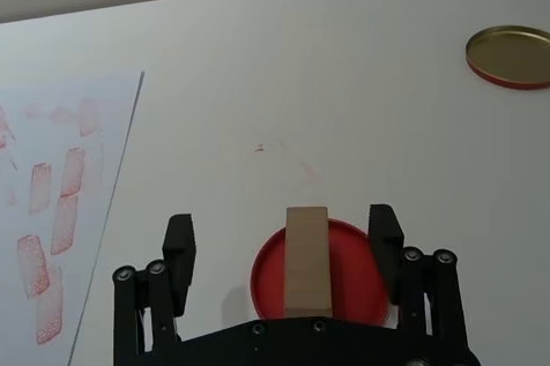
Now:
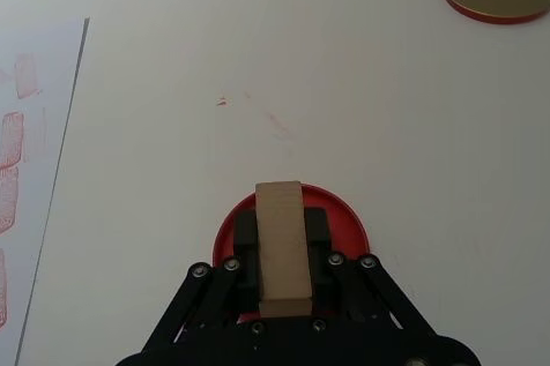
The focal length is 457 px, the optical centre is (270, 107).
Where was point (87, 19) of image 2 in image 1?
[142, 72]
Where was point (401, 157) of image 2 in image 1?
[420, 206]
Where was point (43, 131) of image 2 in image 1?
[101, 165]
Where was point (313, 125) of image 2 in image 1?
[341, 173]
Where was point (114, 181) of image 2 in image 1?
[161, 213]
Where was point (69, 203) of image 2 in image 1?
[121, 231]
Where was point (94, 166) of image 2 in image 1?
[143, 199]
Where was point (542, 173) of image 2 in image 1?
out of view
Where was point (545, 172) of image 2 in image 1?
out of view
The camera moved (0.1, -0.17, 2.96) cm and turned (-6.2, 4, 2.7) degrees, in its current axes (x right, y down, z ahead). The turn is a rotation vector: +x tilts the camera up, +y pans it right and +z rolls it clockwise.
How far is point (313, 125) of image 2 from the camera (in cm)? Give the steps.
In image 1: (341, 173)
Lens distortion: small
Without the rotation = (341, 173) rotated by (6.2, -4, -2.7) degrees = (310, 120)
Shift in y = 120 - 125 = -5 px, too small to triangulate
Depth by eye ≈ 23.9 cm
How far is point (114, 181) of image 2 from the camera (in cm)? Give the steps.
In image 1: (161, 213)
Lens distortion: small
Without the rotation = (161, 213) rotated by (6.2, -4, -2.7) degrees = (133, 169)
Shift in x = 133 - 114 = 19 px
Pixels from centre = 133 - 270 = -137 px
Depth = (focal length · move right - pixels from centre · move ahead) / shift = (457 · 0.1 - (-137) · 2.96) / 19 = (45.7 - (-405.52)) / 19 = 451.22 / 19 = 23.7 cm
